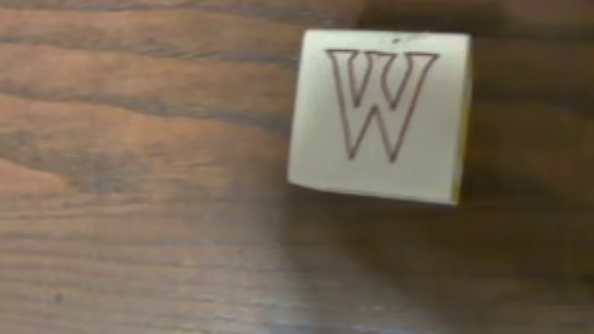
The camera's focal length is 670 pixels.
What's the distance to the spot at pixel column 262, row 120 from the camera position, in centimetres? 16.1 centimetres.
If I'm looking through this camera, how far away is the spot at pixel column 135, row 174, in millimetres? The depth is 169 millimetres.
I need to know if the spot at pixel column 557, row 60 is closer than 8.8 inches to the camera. Yes.
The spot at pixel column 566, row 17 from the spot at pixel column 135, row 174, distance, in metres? Looks like 0.106 metres.
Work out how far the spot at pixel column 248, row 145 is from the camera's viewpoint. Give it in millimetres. Around 162 millimetres.
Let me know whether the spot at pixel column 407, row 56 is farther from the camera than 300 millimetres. No.
